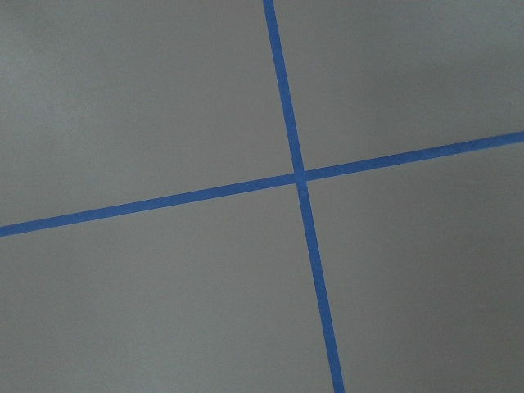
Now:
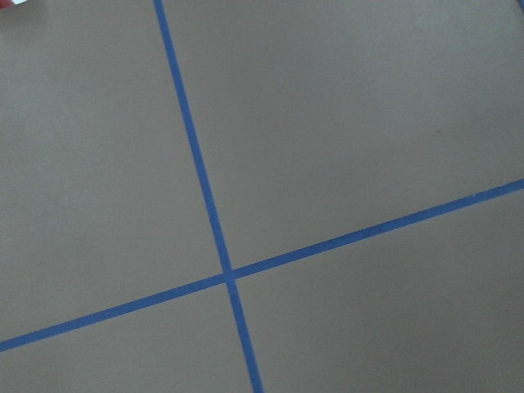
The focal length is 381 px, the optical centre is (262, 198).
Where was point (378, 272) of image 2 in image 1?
[464, 191]
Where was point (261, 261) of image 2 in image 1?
[337, 165]
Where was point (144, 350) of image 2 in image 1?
[202, 243]
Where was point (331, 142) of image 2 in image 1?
[433, 41]
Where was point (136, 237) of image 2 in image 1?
[201, 123]
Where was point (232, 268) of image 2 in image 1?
[305, 169]
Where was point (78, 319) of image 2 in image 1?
[133, 203]
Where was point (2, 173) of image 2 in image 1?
[55, 34]
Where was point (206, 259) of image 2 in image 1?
[277, 156]
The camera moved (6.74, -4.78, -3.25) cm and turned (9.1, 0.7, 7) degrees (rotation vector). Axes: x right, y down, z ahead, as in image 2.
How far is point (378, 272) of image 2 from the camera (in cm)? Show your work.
Same point in image 1: (464, 191)
Lens distortion: small
Corrected for the turn = (464, 191) rotated by (-9.1, -0.7, -7) degrees = (460, 227)
Shift in x = 460 - 378 = 82 px
Pixels from centre = 460 - 262 = 198 px
Depth = (focal length × move right - pixels from centre × move ahead) / shift = (381 × 6.74 - 198 × (-3.25)) / 82 = (2567.94 - (-643.5)) / 82 = 3211.44 / 82 = 39.2 cm
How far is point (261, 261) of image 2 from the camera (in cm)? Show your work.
Same point in image 1: (337, 165)
Lens distortion: small
Corrected for the turn = (337, 165) rotated by (-9.1, -0.7, -7) degrees = (331, 217)
Shift in x = 331 - 261 = 70 px
Pixels from centre = 331 - 262 = 69 px
Depth = (focal length × move right - pixels from centre × move ahead) / shift = (381 × 6.74 - 69 × (-3.25)) / 70 = (2567.94 - (-224.25)) / 70 = 2792.19 / 70 = 39.9 cm
